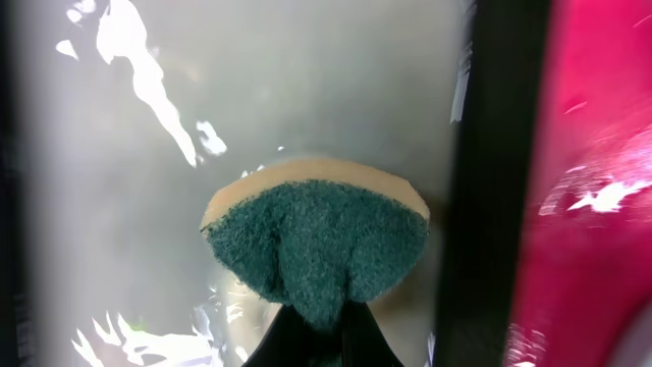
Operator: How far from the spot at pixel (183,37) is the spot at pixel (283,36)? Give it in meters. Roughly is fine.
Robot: 0.04 m.
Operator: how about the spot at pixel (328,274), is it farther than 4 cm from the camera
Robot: Yep.
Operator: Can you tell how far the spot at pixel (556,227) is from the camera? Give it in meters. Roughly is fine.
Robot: 0.13 m.
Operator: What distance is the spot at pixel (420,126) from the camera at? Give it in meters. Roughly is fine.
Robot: 0.12 m.
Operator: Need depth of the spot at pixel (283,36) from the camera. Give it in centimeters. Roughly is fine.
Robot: 12 cm.
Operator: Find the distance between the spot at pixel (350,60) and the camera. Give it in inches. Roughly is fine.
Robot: 5 in.
